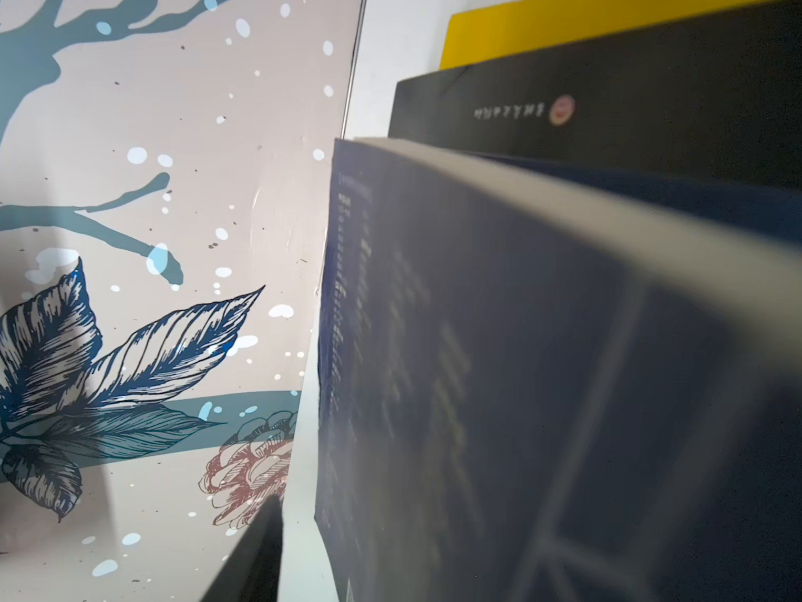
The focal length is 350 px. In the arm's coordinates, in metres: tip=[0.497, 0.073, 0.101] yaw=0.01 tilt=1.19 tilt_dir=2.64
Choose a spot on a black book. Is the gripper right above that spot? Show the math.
Black book: at (668, 104)
Where the gripper would land: (474, 483)
Gap right in the image: about 0.048 m
Gap up in the image: about 0.090 m
Image right, in the arm's axes = (cos(yaw), sin(yaw)) = (cos(0.01), sin(0.01)) = (1.000, 0.010)
Image up, in the arm's axes = (-sin(yaw), cos(yaw)) = (-0.010, 1.000)
Move = gap right * image right + gap up * image up = 0.048 * (1.000, 0.010) + 0.090 * (-0.010, 1.000) = (0.047, 0.090) m
New position = tip + move = (0.497, 0.073) + (0.047, 0.090) = (0.544, 0.163) m
Distance to move = sqrt(0.047^2 + 0.090^2) = 0.102 m
Lined up (within 0.02 m)? 0.102 >= 0.02, so no
